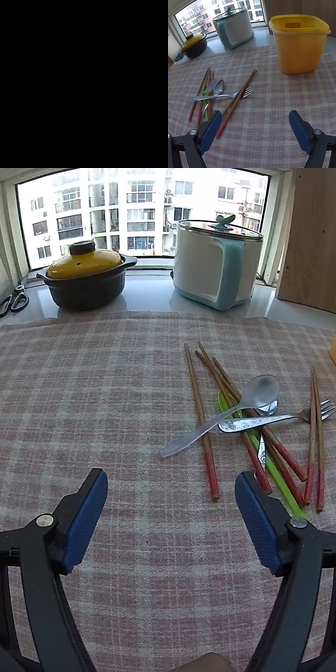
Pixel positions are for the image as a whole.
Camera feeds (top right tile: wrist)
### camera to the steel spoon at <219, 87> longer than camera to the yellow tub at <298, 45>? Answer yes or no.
yes

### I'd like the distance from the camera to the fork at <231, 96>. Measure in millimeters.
Around 272 millimeters.

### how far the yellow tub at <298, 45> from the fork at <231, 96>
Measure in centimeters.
approx 21.0 centimeters

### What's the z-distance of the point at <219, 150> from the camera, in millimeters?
About 189 millimeters from the camera.

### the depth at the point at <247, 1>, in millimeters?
Roughly 437 millimeters.

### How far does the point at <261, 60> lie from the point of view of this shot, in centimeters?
34.0 centimeters, roughly.

